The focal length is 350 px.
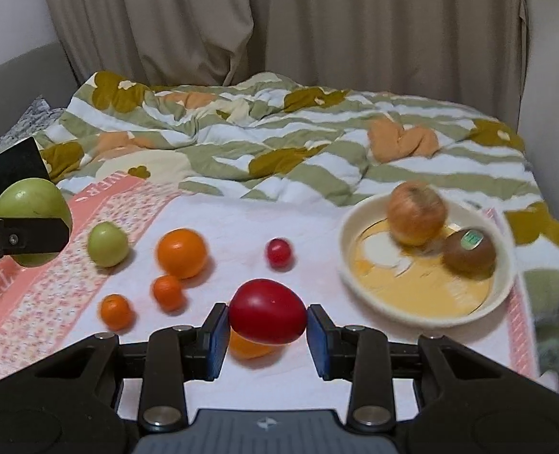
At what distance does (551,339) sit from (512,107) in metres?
1.04

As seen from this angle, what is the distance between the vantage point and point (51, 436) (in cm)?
4.3

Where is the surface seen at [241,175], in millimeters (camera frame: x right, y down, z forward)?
(-94, -129, 888)

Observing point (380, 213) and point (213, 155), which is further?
point (213, 155)

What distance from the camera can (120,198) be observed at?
530 mm

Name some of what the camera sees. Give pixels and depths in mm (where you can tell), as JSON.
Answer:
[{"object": "cream bowl", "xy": [427, 311]}, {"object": "striped floral quilt", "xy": [270, 143]}, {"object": "dark flat box", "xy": [6, 172], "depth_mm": 836}, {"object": "kiwi", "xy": [470, 250], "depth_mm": 330}, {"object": "pale apple", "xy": [416, 213], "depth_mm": 354}, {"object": "small red tomato", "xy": [278, 252], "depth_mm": 383}]

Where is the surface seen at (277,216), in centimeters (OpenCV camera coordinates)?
(-0.2, -1.3, 46.5)

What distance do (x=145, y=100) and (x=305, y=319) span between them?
47.77 inches

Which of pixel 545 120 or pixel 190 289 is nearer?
pixel 190 289

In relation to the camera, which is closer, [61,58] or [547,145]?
[547,145]

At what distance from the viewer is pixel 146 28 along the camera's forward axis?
1331 mm

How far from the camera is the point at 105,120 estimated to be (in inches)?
44.53

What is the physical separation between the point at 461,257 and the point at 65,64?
1.93 m

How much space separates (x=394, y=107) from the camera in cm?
117.2

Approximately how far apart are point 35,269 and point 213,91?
113.3 cm

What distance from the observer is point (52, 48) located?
1374 millimetres

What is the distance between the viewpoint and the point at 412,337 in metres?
0.31

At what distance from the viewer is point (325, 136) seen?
99.5 centimetres
